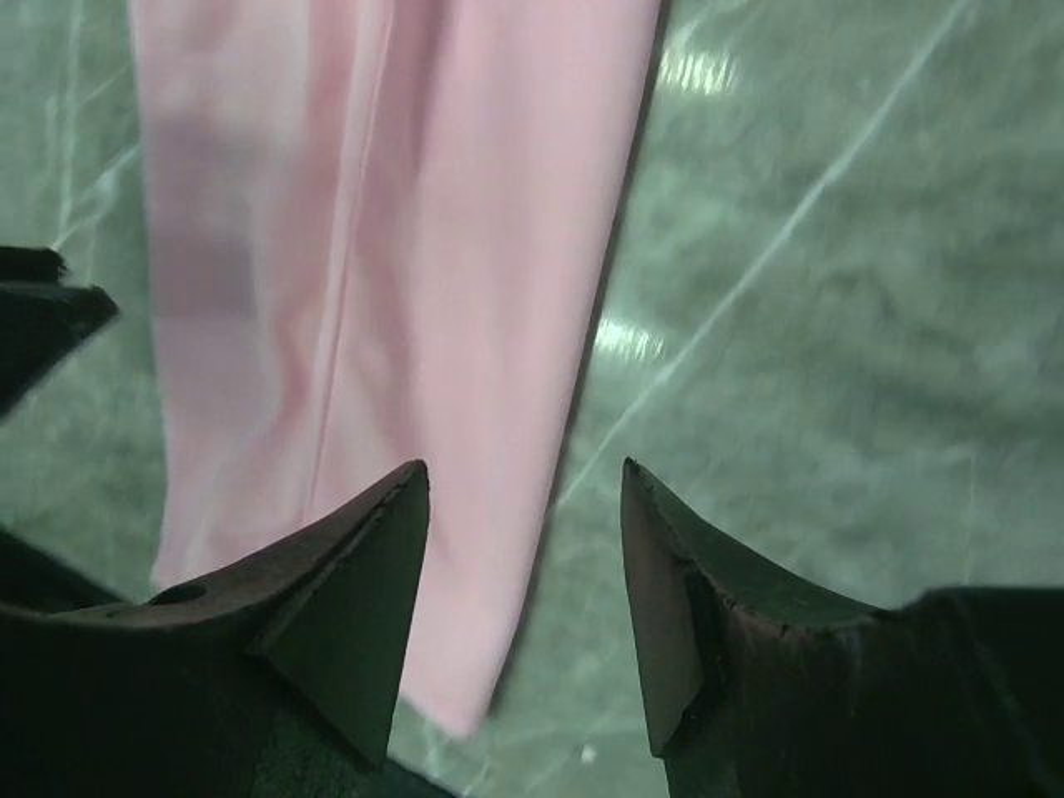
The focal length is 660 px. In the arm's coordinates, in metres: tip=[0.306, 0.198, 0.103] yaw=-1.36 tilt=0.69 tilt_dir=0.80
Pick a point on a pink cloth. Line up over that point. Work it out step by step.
Pink cloth: pixel (383, 178)
Going straight down, the gripper lands at: (639, 374)
Offset right in the image ≈ -0.099 m
Offset up in the image ≈ 0.065 m
Image right, in the arm's axes = (cos(yaw), sin(yaw)) = (cos(-1.36), sin(-1.36)) = (0.209, -0.978)
Image up, in the arm's axes = (-sin(yaw), cos(yaw)) = (0.978, 0.209)
Move = offset right * image right + offset up * image up = -0.099 * (0.209, -0.978) + 0.065 * (0.978, 0.209) = (0.043, 0.110) m
New position = tip + move = (0.306, 0.198) + (0.043, 0.110) = (0.349, 0.308) m
Length of the move = sqrt(0.043^2 + 0.110^2) = 0.118 m
Lined up before the move (within 0.02 m)? 0.118 >= 0.02, so no
